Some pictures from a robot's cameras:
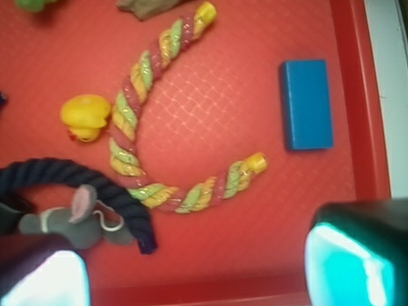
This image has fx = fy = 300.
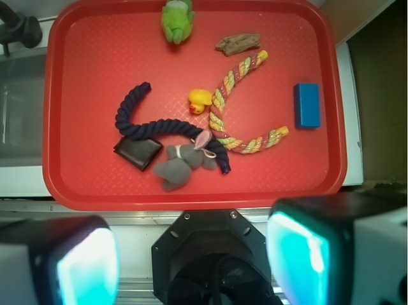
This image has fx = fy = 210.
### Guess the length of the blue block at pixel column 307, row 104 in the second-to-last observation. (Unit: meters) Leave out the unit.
0.064

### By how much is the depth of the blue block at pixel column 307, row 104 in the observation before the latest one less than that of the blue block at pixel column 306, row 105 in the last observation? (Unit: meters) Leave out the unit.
0.080

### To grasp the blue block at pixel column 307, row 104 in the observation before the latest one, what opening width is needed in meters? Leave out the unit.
0.033

